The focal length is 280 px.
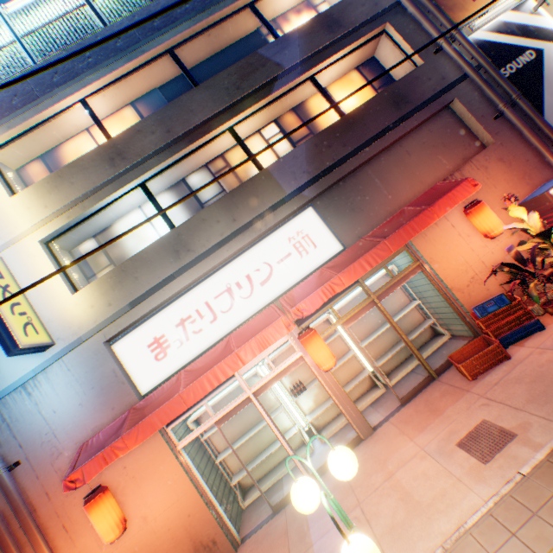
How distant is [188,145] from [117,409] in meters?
6.63

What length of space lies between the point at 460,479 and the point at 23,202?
1059 centimetres

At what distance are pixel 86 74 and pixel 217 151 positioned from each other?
389 cm

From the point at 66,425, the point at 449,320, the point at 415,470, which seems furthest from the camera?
the point at 449,320

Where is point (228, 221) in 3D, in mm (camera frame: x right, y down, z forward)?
(-1211, -1385, 6980)

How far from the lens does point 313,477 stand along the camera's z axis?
6.32 m

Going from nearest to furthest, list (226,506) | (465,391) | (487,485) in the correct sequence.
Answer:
(487,485) < (465,391) < (226,506)

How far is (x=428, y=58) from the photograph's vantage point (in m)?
7.92

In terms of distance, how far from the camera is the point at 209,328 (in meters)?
6.78

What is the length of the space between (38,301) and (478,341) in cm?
1024

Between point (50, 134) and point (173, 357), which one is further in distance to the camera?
point (50, 134)

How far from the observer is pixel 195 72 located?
8812mm

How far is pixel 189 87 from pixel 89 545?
473 inches

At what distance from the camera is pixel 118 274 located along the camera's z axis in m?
6.69

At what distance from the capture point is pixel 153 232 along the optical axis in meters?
7.94

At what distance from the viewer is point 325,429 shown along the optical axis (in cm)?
783

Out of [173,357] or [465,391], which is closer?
[465,391]

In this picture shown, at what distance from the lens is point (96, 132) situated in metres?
8.34

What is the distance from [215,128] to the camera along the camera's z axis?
7367mm

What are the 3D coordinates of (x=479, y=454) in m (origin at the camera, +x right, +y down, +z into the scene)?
(3.09, 2.71, 4.22)

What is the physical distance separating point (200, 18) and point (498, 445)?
1190 cm

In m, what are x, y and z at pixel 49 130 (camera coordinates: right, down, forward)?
(-6.34, -4.07, 7.73)

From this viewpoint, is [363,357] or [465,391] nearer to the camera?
[465,391]
